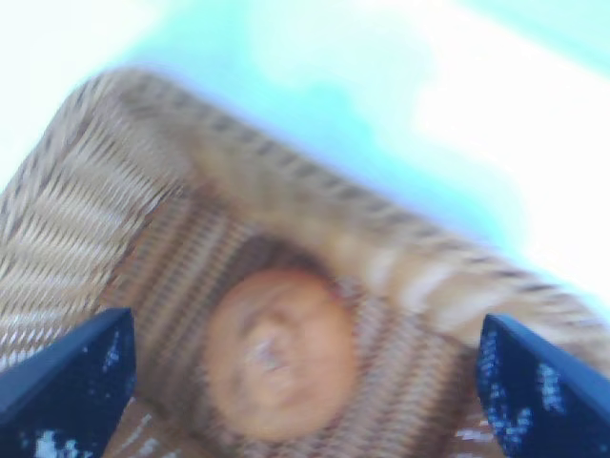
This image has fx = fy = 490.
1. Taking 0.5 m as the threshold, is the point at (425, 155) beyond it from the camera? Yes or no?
no
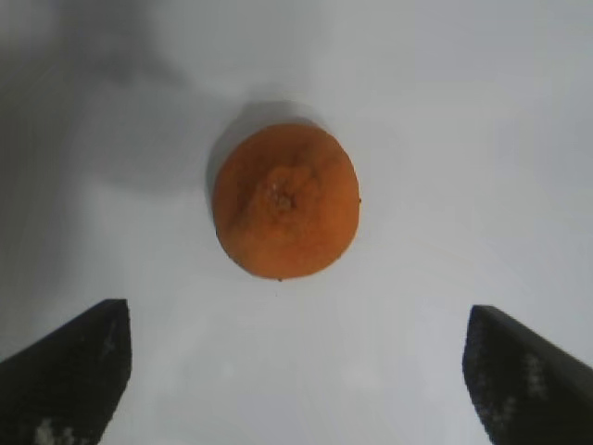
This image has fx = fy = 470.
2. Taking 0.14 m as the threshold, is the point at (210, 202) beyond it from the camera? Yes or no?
yes
